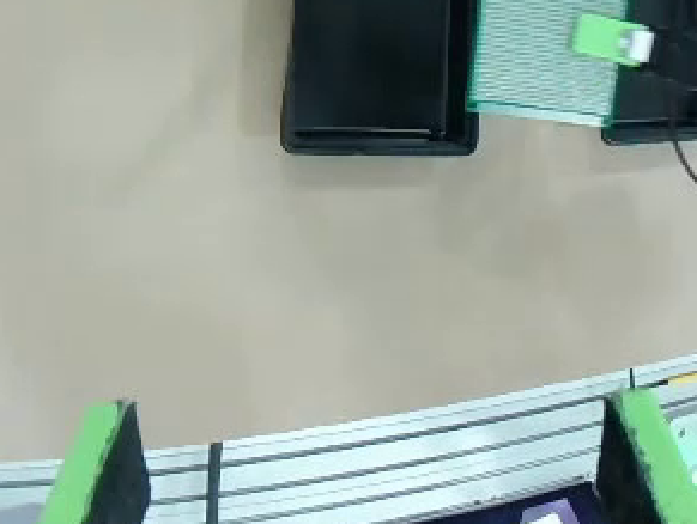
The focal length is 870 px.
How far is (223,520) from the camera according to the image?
30.18 inches

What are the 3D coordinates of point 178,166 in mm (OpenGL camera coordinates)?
(-111, 61, -551)

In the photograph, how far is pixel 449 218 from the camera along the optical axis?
0.622m

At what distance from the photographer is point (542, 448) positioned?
86.1 centimetres

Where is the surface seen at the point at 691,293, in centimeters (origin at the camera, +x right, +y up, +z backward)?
(29.7, -3.2, -71.4)

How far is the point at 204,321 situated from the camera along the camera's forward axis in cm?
57.9

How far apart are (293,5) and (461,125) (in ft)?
0.474

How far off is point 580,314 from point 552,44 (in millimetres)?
289

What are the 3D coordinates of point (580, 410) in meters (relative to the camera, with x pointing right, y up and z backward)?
(0.239, -0.158, -0.868)

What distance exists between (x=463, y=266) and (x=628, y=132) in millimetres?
162

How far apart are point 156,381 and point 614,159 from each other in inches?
15.23

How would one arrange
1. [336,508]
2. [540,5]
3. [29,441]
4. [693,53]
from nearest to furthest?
[693,53]
[540,5]
[29,441]
[336,508]

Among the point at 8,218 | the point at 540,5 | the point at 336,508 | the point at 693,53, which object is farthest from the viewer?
the point at 336,508

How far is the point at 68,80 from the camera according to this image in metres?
0.516

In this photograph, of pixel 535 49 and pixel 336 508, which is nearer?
pixel 535 49

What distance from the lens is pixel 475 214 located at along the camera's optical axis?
629 millimetres

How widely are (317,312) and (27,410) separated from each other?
21.1 cm

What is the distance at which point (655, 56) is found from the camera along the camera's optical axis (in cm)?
41.7

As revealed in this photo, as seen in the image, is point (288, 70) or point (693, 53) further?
point (288, 70)

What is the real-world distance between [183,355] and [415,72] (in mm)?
252

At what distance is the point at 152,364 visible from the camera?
573 mm

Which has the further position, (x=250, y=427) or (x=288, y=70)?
(x=250, y=427)

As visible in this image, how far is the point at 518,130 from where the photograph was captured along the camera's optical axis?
2.058ft
